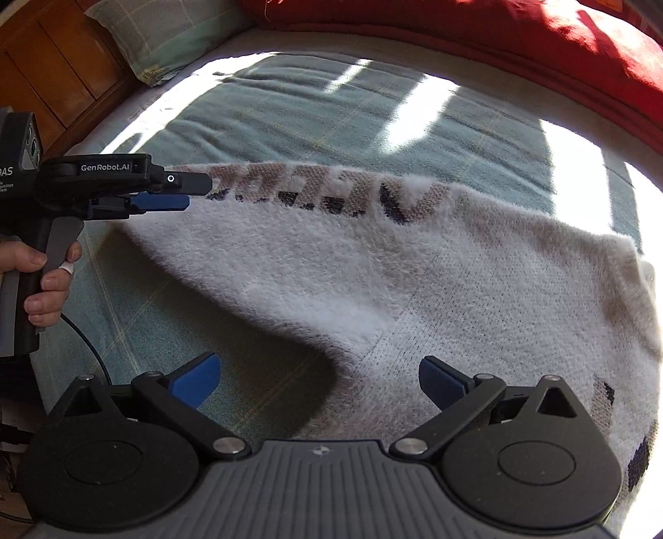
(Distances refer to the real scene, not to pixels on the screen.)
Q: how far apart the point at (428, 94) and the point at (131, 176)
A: Around 37.5 cm, point to point.
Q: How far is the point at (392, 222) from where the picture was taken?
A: I'd say 24.1 cm.
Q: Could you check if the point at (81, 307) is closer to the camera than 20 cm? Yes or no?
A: No
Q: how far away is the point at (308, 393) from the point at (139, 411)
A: The distance is about 14.3 cm.
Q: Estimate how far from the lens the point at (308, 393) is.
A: Close to 20.7 cm.
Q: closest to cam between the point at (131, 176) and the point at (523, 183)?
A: The point at (131, 176) is in front.
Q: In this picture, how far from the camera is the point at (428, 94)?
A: It's 34.3 cm away.
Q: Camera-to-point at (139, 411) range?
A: Maybe 7.7 cm.
